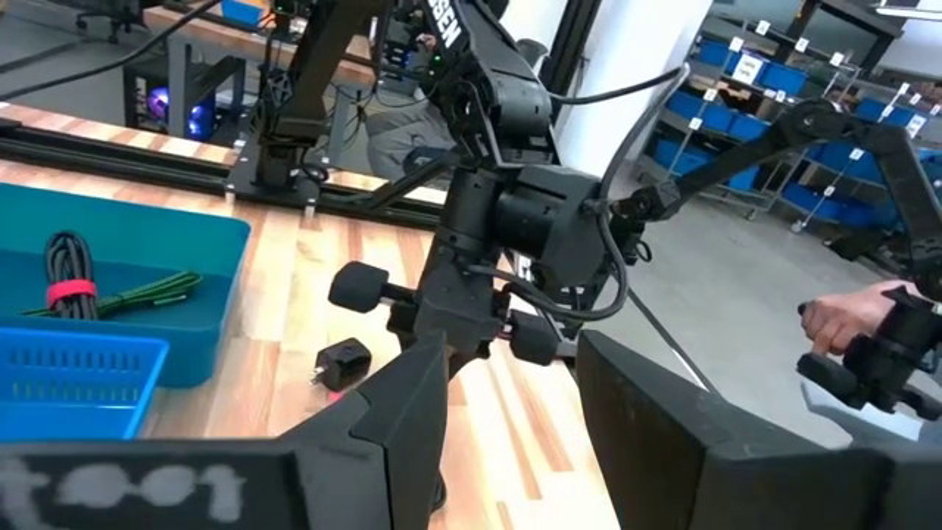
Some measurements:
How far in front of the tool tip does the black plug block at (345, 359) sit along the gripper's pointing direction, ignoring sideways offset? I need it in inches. ~10.7in
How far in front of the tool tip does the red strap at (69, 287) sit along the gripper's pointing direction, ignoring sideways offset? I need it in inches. ~10.0in
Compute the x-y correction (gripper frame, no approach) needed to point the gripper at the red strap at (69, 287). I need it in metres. left: 0.337m and down: 0.088m
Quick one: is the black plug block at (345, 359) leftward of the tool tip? yep
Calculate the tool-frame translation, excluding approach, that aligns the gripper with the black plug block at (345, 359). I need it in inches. left: 4.9in and down: 6.4in
